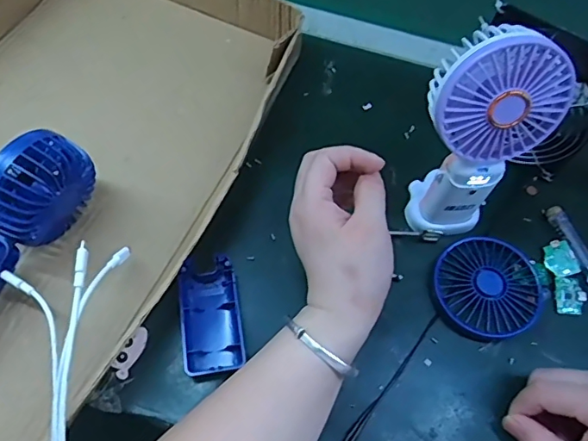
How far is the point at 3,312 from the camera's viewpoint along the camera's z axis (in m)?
0.407

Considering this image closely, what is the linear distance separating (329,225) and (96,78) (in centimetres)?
31.7

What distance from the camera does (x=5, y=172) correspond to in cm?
36.5

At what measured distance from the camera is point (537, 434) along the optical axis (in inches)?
13.78

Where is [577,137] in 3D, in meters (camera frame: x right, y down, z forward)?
(0.237, -0.070, 0.432)

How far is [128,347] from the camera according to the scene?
0.403 m

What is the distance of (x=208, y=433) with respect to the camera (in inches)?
13.00

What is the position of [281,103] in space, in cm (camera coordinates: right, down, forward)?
(-1.2, -11.4, 50.5)

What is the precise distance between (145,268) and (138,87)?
0.647 feet

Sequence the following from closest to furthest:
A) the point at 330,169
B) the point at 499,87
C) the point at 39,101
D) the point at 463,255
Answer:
the point at 499,87
the point at 330,169
the point at 463,255
the point at 39,101

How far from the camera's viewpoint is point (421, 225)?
1.470 ft

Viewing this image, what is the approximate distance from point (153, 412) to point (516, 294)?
300mm

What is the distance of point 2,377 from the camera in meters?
0.386

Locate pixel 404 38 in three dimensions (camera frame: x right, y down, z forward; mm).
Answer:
(119, -195, 554)

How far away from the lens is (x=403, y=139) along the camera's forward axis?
1.665 ft

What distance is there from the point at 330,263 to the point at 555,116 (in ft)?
0.594

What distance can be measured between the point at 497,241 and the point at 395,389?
15.4 centimetres

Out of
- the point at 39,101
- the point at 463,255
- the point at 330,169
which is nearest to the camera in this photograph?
the point at 330,169

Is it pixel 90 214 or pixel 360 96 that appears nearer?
pixel 90 214

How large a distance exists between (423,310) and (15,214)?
1.056ft

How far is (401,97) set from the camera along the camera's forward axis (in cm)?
52.0

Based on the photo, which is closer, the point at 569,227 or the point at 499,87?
the point at 499,87

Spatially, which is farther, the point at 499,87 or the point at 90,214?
the point at 90,214
